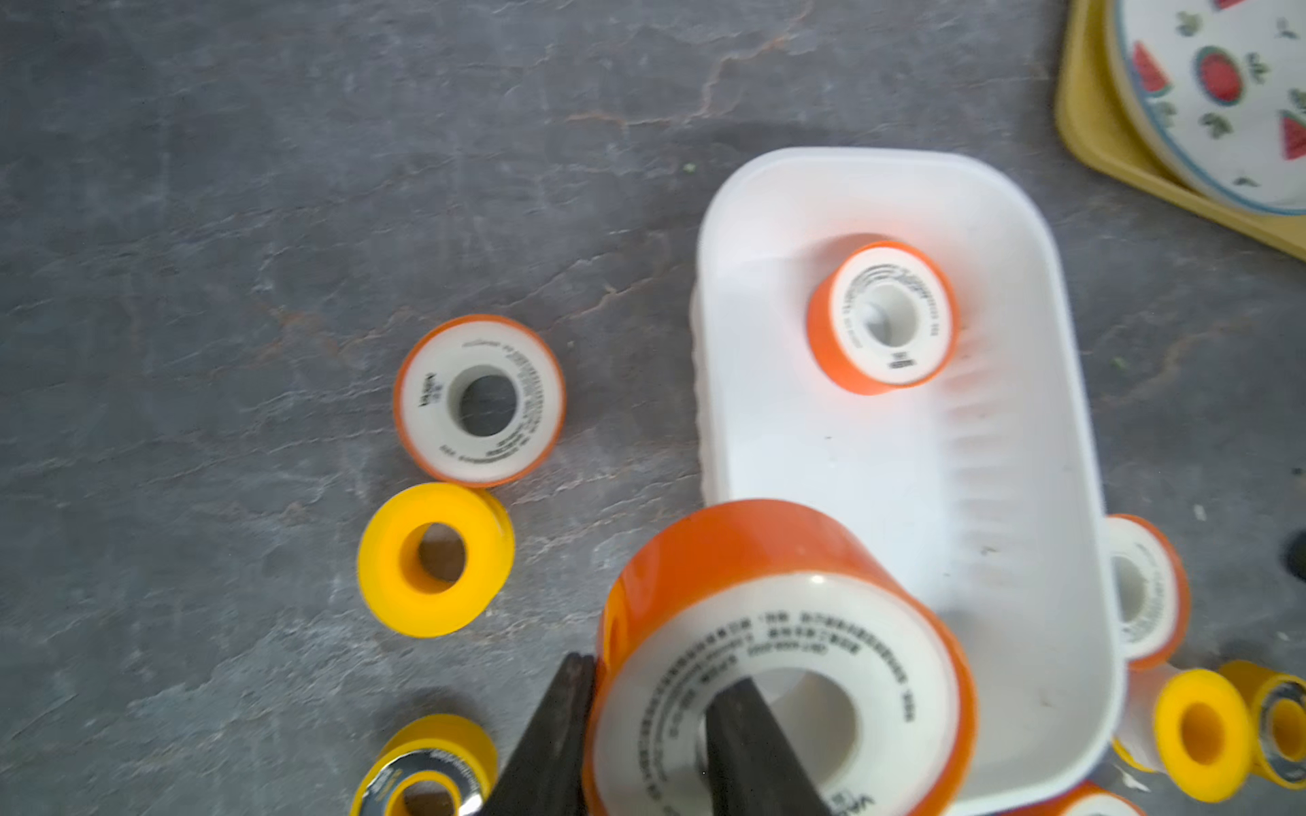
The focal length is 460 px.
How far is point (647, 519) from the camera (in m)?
0.226
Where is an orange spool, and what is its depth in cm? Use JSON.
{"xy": [881, 310], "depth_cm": 23.3}
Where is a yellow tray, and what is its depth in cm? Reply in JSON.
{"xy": [1095, 126], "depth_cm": 28.4}
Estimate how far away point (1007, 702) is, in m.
0.206
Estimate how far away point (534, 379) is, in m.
0.204
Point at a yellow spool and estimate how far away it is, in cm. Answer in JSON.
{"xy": [419, 604], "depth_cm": 18.5}
